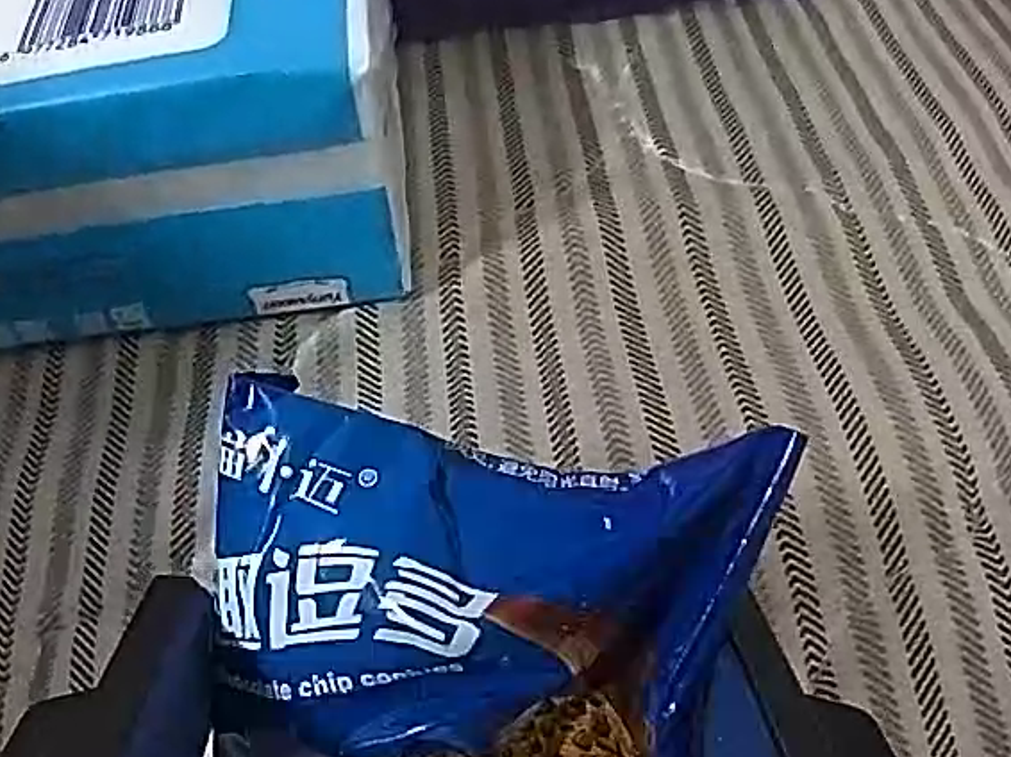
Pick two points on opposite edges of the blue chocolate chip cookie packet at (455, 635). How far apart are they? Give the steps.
Physical span ~ 4.9 cm
Opposite edges: (218, 610), (710, 663)
Apparent span = sqrt((710 - 218)**2 + (663 - 610)**2) = 495 px
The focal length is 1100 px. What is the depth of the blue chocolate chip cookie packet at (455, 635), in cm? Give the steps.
Depth = focal length * physical span / apparent span = 1100 * 4.9 / 495 = 10.9 cm
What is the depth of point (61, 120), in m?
0.167
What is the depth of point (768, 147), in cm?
22.5
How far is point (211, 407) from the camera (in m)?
0.193
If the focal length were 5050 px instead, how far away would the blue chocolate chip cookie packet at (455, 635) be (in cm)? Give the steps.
Depth = focal length * physical span / apparent span = 5050 * 4.9 / 495 = 50.0 cm
